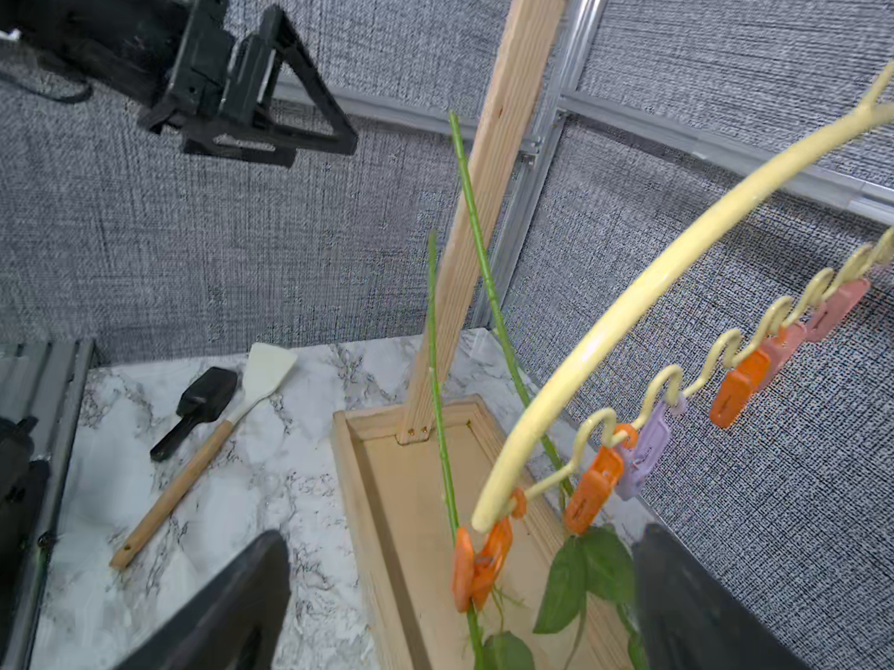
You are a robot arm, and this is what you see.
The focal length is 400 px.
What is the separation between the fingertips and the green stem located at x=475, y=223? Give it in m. 0.340 m.
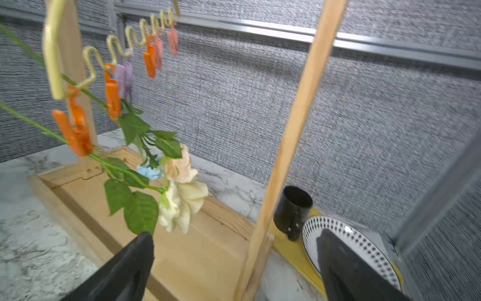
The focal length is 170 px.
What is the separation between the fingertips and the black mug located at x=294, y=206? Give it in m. 0.362 m.
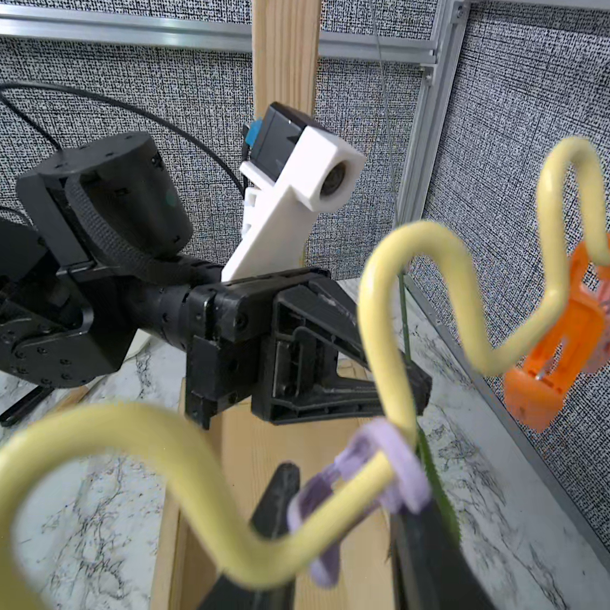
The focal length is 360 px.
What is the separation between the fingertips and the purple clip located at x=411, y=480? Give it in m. 0.033 m.
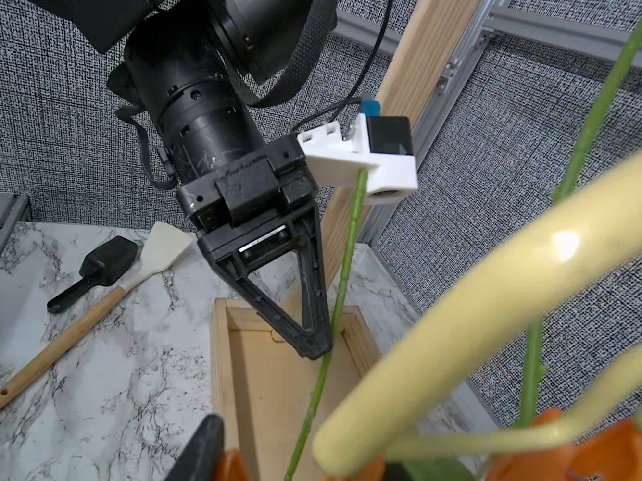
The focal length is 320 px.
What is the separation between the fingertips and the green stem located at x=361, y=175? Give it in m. 0.142 m.
